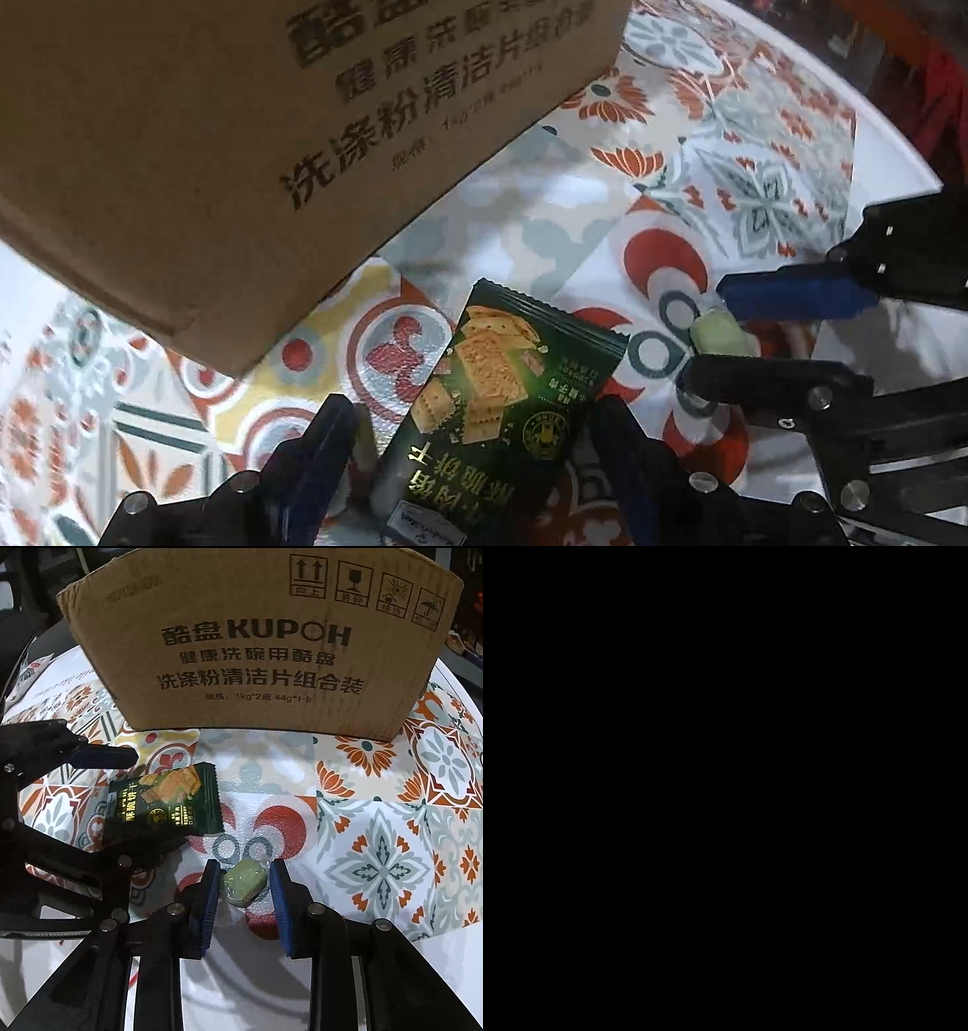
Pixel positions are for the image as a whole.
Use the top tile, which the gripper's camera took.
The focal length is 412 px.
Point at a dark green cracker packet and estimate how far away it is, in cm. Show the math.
Location: (499, 423)
Edges: (420, 388), (563, 466)
Size in the image = √((563 − 420)² + (466 − 388)²) = 163 px
True size ≈ 4.7 cm
Depth = focal length × true size ÷ size in the image = 412 × 4.7 ÷ 163 = 11.9 cm
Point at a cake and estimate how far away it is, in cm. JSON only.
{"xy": [723, 332], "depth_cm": 11.6}
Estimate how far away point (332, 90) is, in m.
0.077
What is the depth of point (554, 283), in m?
0.139
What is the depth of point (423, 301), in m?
0.138
